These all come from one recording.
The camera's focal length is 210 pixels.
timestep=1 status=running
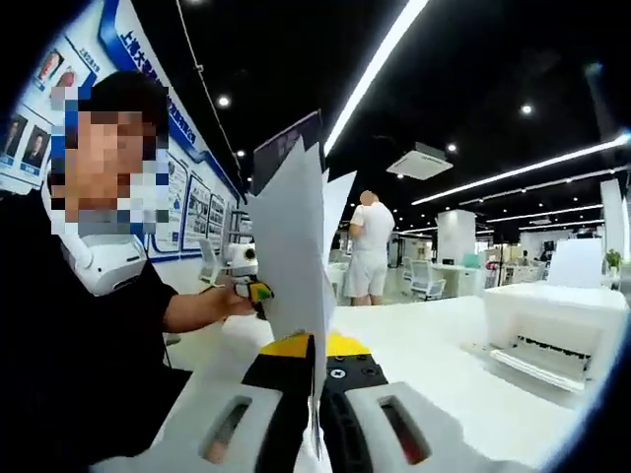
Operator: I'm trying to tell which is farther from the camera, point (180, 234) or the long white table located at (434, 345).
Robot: Point (180, 234)
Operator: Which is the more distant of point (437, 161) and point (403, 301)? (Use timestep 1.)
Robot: Point (403, 301)
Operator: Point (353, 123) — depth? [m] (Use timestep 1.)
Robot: 2.76 m
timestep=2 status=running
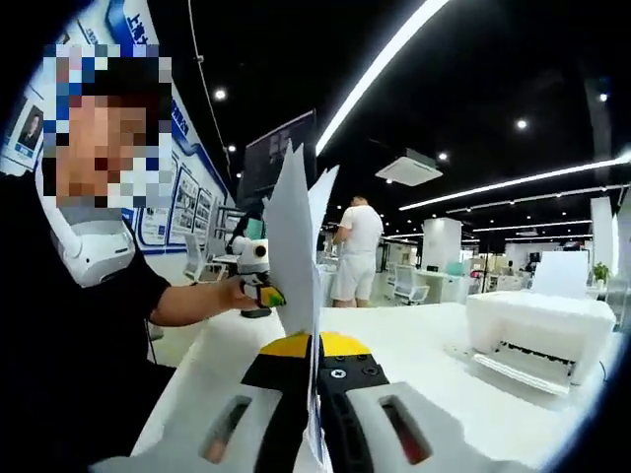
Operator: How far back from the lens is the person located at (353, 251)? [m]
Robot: 1.82 m
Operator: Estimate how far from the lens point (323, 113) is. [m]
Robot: 2.63 m
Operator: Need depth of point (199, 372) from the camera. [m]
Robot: 0.24 m
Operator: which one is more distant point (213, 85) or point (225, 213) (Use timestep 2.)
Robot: Point (225, 213)
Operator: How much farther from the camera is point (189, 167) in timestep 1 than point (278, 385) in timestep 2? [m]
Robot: 2.28 m
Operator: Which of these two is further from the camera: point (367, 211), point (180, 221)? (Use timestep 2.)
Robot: Point (180, 221)
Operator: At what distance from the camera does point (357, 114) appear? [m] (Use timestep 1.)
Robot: 2.53 m
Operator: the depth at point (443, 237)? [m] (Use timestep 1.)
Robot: 4.95 m
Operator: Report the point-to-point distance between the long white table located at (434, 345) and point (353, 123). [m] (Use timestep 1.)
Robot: 3.12 m
